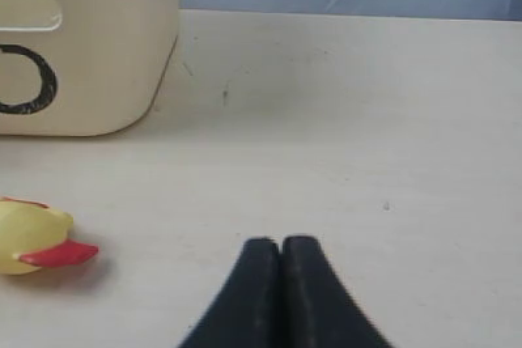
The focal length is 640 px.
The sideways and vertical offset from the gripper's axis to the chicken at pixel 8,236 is 14.3 cm to the left and 11.3 cm down.
